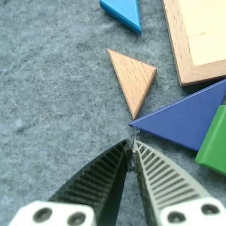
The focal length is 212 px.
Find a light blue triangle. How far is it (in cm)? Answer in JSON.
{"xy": [125, 10], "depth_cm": 13.6}
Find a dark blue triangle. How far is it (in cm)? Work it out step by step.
Location: (189, 118)
Endpoints: (179, 101), (200, 146)
Span in the image = √((200 − 179)² + (146 − 101)²) = 50 px
Physical span ≈ 2.9 cm
Distance = focal length × physical span ÷ span in the image = 212 × 2.9 ÷ 50 = 12.3 cm
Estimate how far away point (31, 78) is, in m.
0.15
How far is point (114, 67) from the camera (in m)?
0.13
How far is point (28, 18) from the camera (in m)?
0.15
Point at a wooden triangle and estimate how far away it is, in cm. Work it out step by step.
Location: (135, 82)
Endpoints: (119, 84), (156, 70)
Span in the image = √((156 − 119)² + (84 − 70)²) = 40 px
Physical span ≈ 2.4 cm
Distance = focal length × physical span ÷ span in the image = 212 × 2.4 ÷ 40 = 12.7 cm
